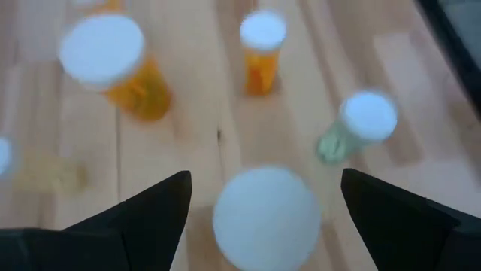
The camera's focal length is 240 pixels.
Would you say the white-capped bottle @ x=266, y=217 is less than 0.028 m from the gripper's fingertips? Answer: Yep
